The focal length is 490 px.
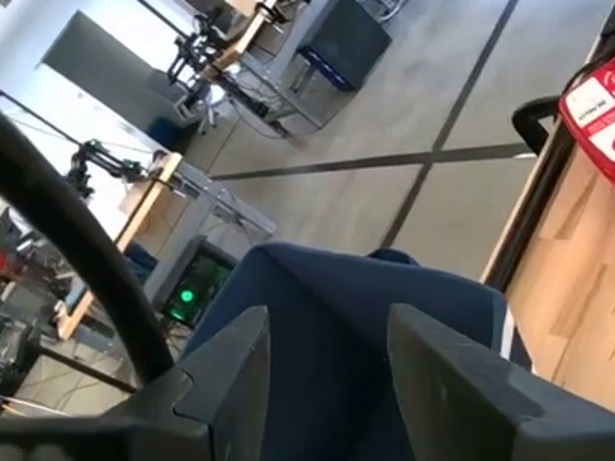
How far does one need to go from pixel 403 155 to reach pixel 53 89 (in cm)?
326.7

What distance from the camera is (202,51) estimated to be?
359.3cm

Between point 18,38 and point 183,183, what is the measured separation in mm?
2366

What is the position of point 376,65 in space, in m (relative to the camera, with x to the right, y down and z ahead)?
(0.489, -1.184, 3.550)

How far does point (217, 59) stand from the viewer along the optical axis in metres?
3.481

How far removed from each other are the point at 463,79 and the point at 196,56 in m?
2.031

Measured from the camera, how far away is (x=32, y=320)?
9.140ft

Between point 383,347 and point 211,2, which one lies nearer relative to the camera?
point 383,347

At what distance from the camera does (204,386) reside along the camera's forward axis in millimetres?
67

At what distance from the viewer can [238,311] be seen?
474 mm

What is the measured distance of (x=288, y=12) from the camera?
3621 millimetres

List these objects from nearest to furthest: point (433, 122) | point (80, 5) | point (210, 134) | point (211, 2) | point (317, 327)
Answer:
point (317, 327), point (433, 122), point (211, 2), point (80, 5), point (210, 134)

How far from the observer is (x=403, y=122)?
2.799m

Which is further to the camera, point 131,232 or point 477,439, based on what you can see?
point 131,232

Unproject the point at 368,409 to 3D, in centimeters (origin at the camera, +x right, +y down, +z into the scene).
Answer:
(7.2, 21.2, 57.6)

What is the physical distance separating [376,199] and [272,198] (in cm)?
127.4

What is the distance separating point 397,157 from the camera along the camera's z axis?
8.626 ft

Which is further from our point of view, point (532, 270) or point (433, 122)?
point (433, 122)

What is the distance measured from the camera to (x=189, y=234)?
9.599 ft

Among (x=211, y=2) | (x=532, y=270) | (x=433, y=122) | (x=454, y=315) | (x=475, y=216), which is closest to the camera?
(x=454, y=315)

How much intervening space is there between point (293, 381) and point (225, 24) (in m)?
3.487

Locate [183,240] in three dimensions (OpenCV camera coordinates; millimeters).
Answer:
(-747, 59, 2901)

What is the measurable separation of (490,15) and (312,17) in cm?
130.7
